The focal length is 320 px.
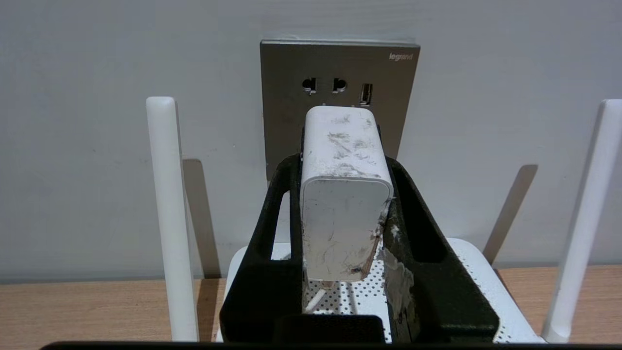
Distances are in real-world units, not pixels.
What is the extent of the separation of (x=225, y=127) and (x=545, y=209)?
0.820 feet

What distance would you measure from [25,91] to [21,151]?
0.042 m

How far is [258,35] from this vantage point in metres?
0.168

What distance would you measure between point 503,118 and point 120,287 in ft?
1.006

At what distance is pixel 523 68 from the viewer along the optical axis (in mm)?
187

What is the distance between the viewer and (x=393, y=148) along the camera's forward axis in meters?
0.203

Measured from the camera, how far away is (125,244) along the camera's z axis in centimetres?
23.5

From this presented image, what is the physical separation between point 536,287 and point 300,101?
0.841 feet

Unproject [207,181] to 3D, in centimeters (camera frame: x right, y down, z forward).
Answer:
(-7.0, 0.1, 21.3)

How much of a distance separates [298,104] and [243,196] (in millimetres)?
78

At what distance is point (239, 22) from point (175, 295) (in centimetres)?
14.8

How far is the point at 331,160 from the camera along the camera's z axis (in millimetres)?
98

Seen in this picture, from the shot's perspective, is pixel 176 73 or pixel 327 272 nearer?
pixel 327 272

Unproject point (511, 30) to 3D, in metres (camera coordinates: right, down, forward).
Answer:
(0.113, -0.084, 0.176)

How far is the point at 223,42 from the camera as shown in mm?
168

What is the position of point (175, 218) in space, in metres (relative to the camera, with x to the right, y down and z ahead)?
(-0.068, 0.019, 0.157)

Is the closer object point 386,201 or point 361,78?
point 386,201

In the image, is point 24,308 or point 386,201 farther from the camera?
point 24,308

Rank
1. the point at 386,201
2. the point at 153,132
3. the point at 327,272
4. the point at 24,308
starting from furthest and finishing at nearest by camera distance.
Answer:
the point at 24,308 → the point at 153,132 → the point at 327,272 → the point at 386,201

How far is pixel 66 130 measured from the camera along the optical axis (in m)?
0.187

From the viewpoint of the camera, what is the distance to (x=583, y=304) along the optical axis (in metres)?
0.259

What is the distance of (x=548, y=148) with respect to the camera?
21.8cm

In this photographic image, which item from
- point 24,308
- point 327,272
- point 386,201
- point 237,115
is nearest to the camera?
point 386,201
